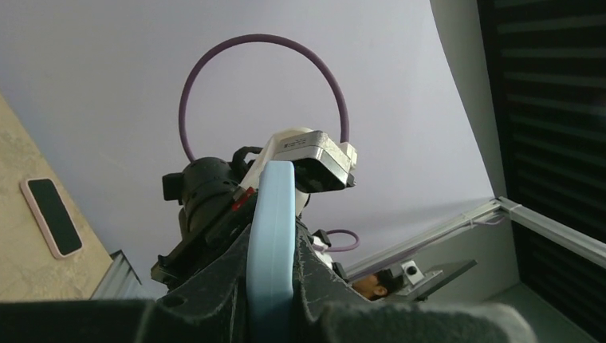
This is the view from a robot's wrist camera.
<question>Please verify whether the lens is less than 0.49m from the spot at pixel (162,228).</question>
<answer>no</answer>
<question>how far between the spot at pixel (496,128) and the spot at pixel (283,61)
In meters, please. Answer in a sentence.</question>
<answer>In the real scene, the spot at pixel (496,128) and the spot at pixel (283,61) are separated by 2.309m, point to point.</answer>
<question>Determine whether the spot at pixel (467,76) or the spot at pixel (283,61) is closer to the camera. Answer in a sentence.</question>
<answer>The spot at pixel (467,76) and the spot at pixel (283,61) differ in depth, and the closer of them is the spot at pixel (283,61).</answer>
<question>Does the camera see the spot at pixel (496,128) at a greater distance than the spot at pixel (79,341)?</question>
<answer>yes</answer>
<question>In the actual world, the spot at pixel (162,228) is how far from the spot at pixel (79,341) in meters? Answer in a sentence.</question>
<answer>A straight line from the spot at pixel (162,228) to the spot at pixel (79,341) would be 0.819m long.</answer>
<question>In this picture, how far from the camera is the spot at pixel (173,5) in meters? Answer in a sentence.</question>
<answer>In this image, the depth of the spot at pixel (173,5) is roughly 0.663m.</answer>
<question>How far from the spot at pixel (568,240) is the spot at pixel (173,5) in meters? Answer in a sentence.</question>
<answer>The direct distance between the spot at pixel (173,5) and the spot at pixel (568,240) works out to 0.939m.</answer>
